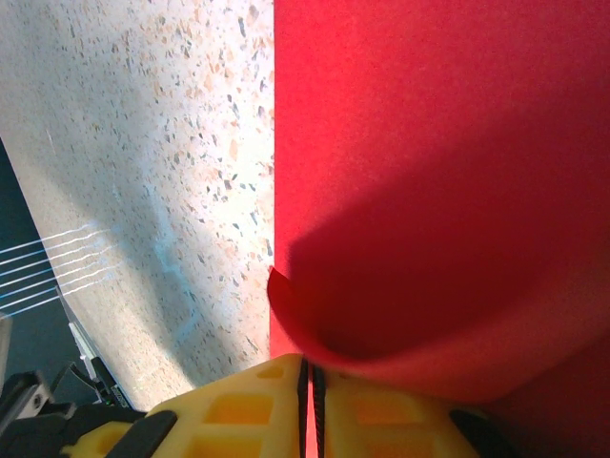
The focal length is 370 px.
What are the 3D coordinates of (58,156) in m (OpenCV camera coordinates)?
(-0.170, -0.053, 0.254)

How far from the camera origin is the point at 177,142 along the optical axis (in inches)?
4.47

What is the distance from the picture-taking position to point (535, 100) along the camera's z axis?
43 millimetres

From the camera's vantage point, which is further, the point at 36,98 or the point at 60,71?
the point at 36,98

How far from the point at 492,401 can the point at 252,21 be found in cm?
8.2

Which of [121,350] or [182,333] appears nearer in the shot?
[182,333]

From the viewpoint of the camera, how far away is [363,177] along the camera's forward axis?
6.4cm

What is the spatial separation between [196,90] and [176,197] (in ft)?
0.143

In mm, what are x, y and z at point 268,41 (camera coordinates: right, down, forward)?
(-7, -37, 71)

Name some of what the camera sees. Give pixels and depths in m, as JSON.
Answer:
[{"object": "paper", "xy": [429, 143], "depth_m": 0.054}]

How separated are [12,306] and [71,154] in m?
0.544

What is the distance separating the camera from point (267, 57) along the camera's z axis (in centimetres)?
7.3

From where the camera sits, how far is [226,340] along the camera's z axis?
0.139 meters

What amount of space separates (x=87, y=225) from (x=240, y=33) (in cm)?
23.5

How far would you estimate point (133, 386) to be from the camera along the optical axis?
14.28 inches

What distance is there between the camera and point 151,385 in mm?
289

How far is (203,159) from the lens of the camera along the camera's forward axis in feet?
0.346

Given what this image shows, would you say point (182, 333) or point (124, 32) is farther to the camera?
point (182, 333)
